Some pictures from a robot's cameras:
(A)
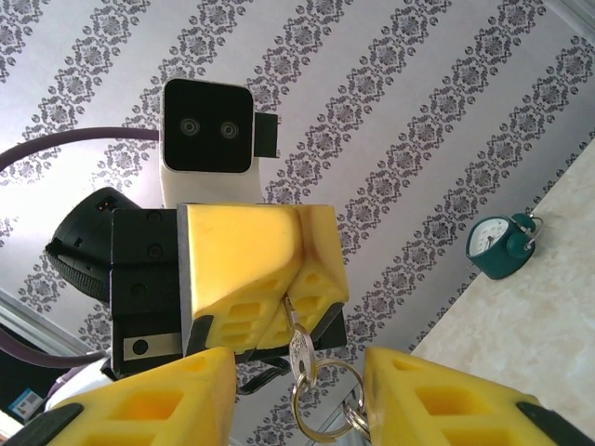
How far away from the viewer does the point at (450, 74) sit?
629 millimetres
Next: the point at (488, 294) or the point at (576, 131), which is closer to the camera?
the point at (488, 294)
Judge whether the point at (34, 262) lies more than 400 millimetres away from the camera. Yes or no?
yes
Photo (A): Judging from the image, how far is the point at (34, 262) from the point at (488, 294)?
794 millimetres
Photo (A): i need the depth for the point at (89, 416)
61 millimetres
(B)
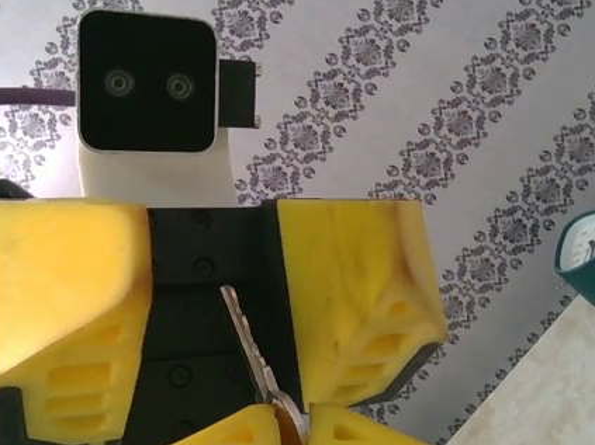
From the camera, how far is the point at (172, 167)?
174 millimetres
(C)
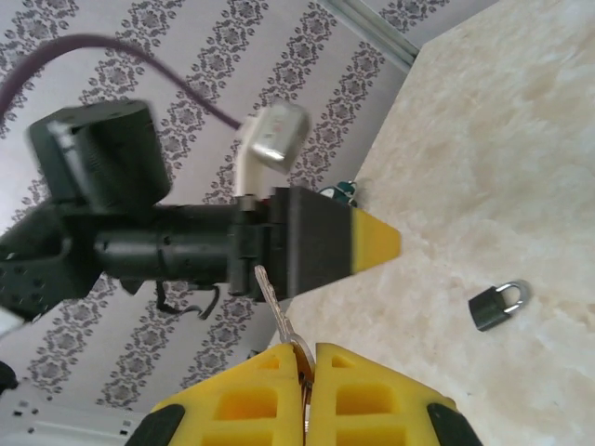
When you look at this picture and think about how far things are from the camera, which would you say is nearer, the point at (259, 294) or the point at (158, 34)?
the point at (259, 294)
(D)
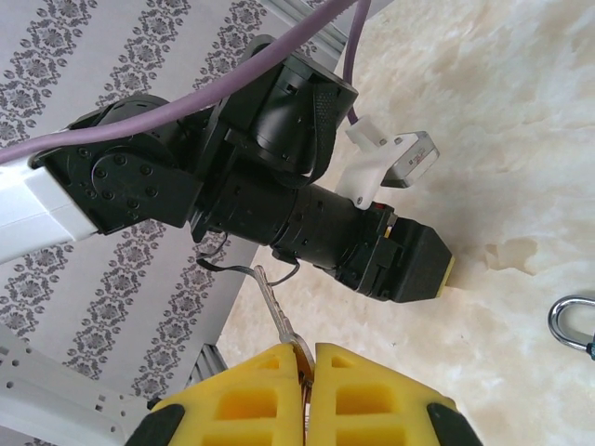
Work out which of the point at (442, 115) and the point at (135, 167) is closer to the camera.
the point at (135, 167)
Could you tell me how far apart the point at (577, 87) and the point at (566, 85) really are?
10 millimetres
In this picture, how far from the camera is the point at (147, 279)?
720 millimetres
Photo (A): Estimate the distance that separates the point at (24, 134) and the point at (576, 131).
980 millimetres
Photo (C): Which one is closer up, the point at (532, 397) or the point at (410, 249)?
the point at (532, 397)
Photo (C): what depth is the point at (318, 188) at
795 millimetres
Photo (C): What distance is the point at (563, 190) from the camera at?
320 millimetres
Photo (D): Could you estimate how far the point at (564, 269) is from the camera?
232 millimetres
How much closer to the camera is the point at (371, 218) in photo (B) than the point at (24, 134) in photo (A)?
535 millimetres
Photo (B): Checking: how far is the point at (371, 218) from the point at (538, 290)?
643 millimetres
